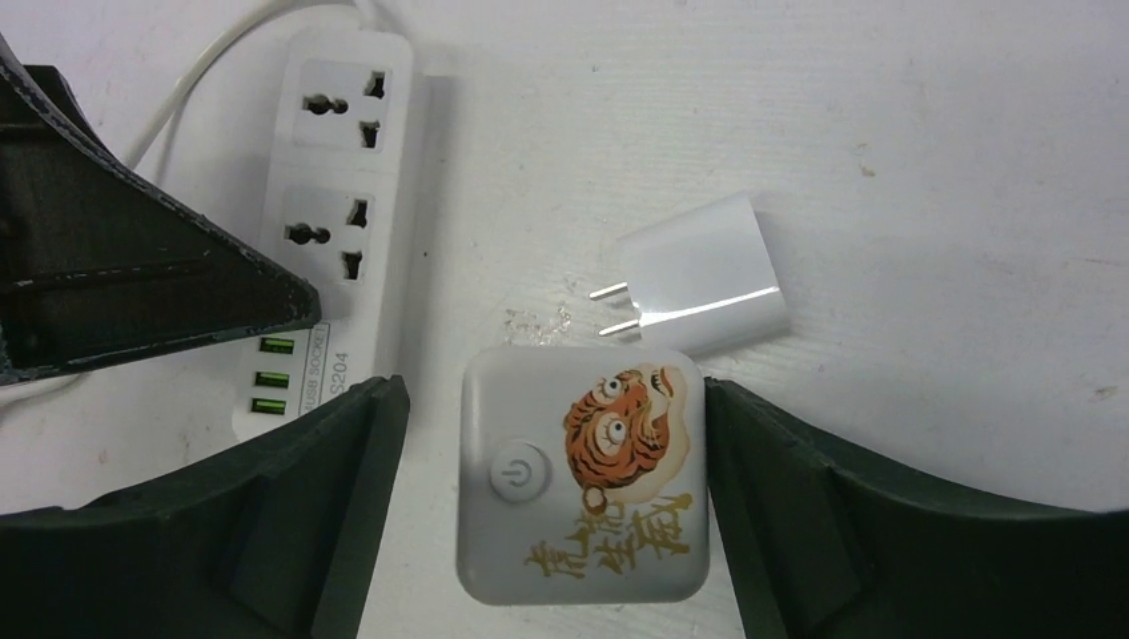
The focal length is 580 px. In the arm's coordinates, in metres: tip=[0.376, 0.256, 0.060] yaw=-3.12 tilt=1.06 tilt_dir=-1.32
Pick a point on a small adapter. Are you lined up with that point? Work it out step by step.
Small adapter: pixel (699, 285)
Where the gripper would land if lowered straight down: (548, 389)
Offset right in the image ≈ 0.035 m
Offset up in the image ≈ 0.030 m
Image right, in the arm's axes = (cos(yaw), sin(yaw)) = (cos(-3.12), sin(-3.12)) = (-1.000, -0.022)
Image up, in the arm's axes = (-sin(yaw), cos(yaw)) = (0.022, -1.000)
Move = offset right × image right + offset up × image up = 0.035 × (-1.000, -0.022) + 0.030 × (0.022, -1.000) = (-0.034, -0.031) m
Goal = tip + move = (0.376, 0.256) + (-0.034, -0.031) = (0.342, 0.225) m
Distance to move = √((-0.034)² + (-0.031)²) = 0.046 m
Lined up (within 0.02 m)? 0.046 ≥ 0.02, so no
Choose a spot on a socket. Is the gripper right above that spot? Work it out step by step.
Socket: pixel (338, 205)
Where the gripper would land if lowered straight down: (548, 389)
Offset right in the image ≈ -0.098 m
Offset up in the image ≈ 0.070 m
Image right, in the arm's axes = (cos(yaw), sin(yaw)) = (cos(-3.12), sin(-3.12)) = (-1.000, -0.022)
Image up, in the arm's axes = (-sin(yaw), cos(yaw)) = (0.022, -1.000)
Move = offset right × image right + offset up × image up = -0.098 × (-1.000, -0.022) + 0.070 × (0.022, -1.000) = (0.100, -0.068) m
Goal = tip + move = (0.376, 0.256) + (0.100, -0.068) = (0.476, 0.188) m
Distance to move = √(0.100² + (-0.068)²) = 0.121 m
Lined up (within 0.02 m)? 0.121 ≥ 0.02, so no
